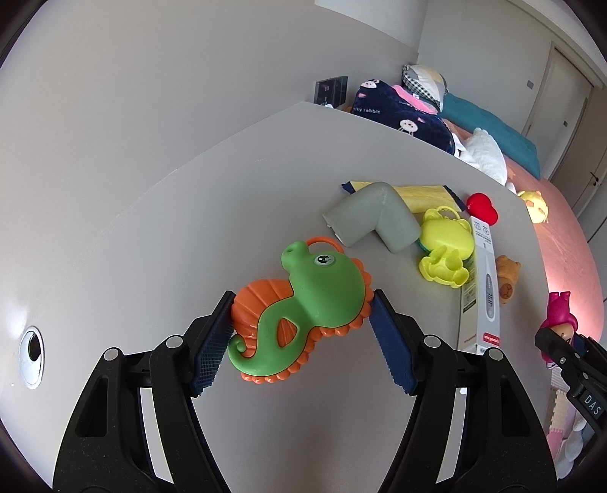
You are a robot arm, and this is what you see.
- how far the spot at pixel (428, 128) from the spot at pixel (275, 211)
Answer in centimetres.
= 50.2
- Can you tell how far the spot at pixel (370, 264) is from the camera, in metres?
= 0.182
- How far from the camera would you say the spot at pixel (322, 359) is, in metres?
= 0.133
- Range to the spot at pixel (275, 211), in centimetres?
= 20.9
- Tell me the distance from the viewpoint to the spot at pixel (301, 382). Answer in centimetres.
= 12.3
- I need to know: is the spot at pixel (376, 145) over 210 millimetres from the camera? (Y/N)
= Y
